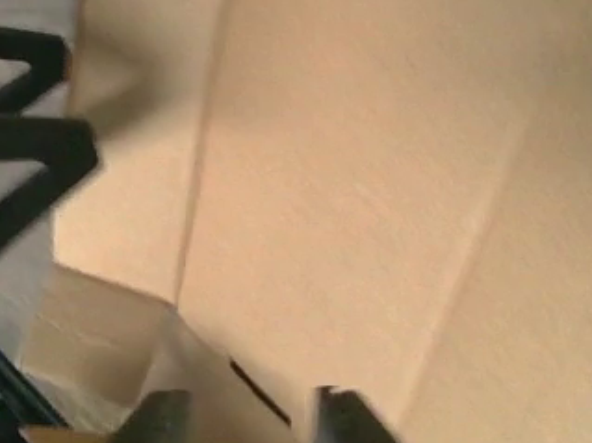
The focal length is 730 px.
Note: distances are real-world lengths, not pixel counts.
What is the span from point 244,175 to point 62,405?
25.2 centimetres

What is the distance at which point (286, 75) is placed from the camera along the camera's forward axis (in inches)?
7.90

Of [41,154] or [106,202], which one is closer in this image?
[41,154]

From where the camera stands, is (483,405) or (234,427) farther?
(234,427)

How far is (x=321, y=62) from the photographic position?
7.40 inches

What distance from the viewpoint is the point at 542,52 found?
140mm

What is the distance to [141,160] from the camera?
0.824ft

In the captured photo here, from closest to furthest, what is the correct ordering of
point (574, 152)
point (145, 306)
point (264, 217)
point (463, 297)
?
1. point (574, 152)
2. point (463, 297)
3. point (264, 217)
4. point (145, 306)

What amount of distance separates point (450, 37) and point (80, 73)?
131 mm

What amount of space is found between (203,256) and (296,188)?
0.062 m

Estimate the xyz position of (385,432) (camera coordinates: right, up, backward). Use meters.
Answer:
(0.009, -0.023, -0.081)

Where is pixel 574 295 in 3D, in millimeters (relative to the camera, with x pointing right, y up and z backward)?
(54, -14, -146)

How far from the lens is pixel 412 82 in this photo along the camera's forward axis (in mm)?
166

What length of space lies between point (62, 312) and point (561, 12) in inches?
8.04

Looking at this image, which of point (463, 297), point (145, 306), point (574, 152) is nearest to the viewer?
point (574, 152)

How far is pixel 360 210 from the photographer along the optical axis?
7.40 inches

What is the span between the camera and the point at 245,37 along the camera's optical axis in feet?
0.693

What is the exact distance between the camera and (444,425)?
0.180 m

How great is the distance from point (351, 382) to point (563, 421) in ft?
0.210

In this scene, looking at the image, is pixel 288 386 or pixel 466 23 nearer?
pixel 466 23

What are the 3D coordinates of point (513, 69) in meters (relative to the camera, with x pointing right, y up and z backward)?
(0.043, 0.030, -0.145)

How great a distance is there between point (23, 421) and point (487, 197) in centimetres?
39.4

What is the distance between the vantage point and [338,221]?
0.195 m
